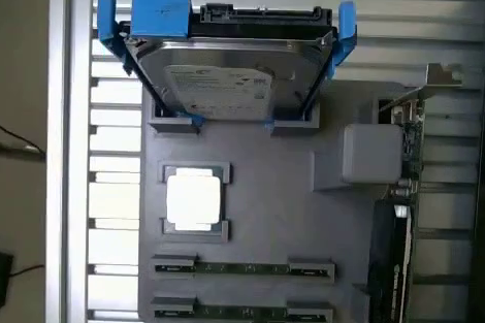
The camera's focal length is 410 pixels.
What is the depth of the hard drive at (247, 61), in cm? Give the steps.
Actual size ≈ 11.1 cm
Endpoints: (115, 55), (336, 65)
Size in pixels = √((336 - 115)² + (65 - 55)²) = 221 px
Depth = focal length × actual size / size in pixels = 410 × 11.1 / 221 = 20.6 cm
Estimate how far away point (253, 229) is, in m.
0.335
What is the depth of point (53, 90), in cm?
34.3
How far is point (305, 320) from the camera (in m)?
0.321
